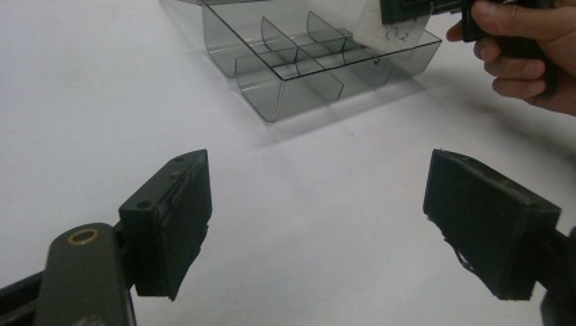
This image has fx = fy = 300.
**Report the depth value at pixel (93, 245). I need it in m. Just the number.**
0.059

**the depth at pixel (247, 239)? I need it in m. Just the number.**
0.160

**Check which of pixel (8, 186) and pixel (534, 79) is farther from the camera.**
pixel (534, 79)

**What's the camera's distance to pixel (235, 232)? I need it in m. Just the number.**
0.162

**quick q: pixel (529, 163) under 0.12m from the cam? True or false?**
false

